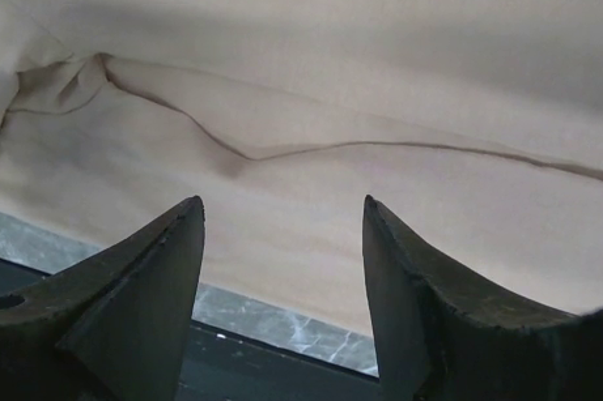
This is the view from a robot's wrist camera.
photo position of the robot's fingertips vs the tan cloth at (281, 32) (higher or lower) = lower
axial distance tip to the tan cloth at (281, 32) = 90 mm
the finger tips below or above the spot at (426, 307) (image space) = above
